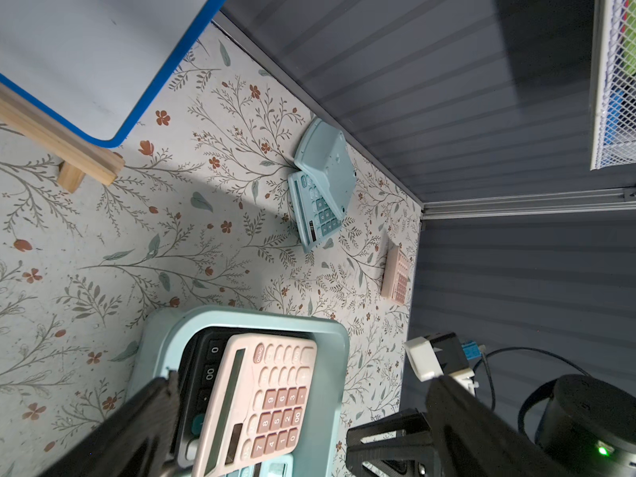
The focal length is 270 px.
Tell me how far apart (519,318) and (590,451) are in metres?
0.57

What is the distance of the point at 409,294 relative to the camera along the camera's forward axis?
76.1 centimetres

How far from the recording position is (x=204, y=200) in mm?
332

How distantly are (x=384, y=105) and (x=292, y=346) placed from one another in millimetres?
419

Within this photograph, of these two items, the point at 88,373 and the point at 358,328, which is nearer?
the point at 88,373

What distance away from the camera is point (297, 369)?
0.31m

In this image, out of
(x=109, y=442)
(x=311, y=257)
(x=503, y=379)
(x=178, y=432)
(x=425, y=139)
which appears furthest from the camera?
(x=503, y=379)

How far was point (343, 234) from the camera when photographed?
1.783 ft

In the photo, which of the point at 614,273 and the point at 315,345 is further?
the point at 614,273

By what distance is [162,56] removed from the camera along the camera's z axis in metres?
0.14

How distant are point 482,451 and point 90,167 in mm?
255

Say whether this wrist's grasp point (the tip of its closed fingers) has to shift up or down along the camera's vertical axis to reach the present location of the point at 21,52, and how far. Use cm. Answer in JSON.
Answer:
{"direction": "up", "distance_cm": 15.2}

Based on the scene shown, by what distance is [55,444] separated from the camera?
0.753 feet

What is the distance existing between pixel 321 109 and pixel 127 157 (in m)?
0.34

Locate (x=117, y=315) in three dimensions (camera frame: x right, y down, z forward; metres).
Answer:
(-0.210, 0.075, 0.265)

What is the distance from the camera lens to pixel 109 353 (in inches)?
10.21

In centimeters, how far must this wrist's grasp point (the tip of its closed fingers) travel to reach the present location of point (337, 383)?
25.5

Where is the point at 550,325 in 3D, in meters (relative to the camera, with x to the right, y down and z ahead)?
(0.518, 0.183, 0.641)

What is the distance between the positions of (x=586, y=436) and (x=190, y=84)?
1.550 feet

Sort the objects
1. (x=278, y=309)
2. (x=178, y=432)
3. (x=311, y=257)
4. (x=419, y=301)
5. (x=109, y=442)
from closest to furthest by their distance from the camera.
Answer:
(x=109, y=442), (x=178, y=432), (x=278, y=309), (x=311, y=257), (x=419, y=301)

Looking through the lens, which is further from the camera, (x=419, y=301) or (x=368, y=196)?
(x=419, y=301)

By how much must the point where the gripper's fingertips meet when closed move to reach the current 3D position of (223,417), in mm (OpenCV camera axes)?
(-80, 102, 142)

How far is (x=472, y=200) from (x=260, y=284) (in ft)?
2.20

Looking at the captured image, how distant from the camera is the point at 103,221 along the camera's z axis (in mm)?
256

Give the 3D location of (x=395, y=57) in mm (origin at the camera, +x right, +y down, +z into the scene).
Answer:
(112, -247, 399)

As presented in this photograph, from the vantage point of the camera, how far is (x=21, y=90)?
15.8 centimetres

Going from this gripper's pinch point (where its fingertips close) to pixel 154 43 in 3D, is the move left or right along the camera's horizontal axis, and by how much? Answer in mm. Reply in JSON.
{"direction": "left", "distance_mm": 82}
